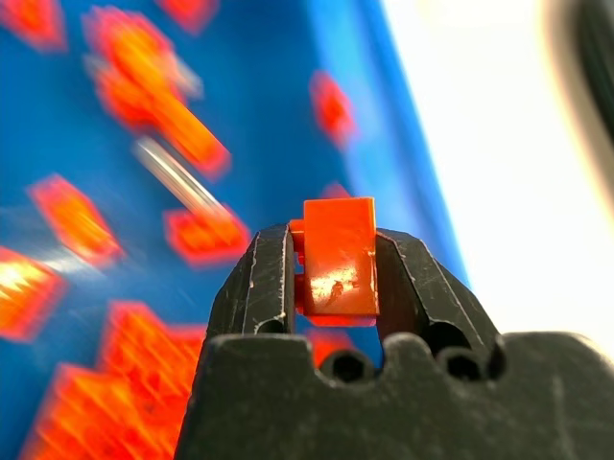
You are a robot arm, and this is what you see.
point (x=133, y=208) rearward offset from the orange brick at (x=338, y=257): 8 centimeters
distance point (x=277, y=356) to the orange brick at (x=338, y=257): 5 centimeters
point (x=178, y=30) distance from lens: 22 centimeters
camera-to-point (x=114, y=196) distance: 18 centimeters
measured depth of point (x=277, y=356): 6 centimeters
estimated depth of point (x=539, y=50): 27 centimeters
est. distance point (x=178, y=30) to point (x=234, y=338): 21 centimeters
measured distance point (x=114, y=196) to point (x=539, y=50): 29 centimeters
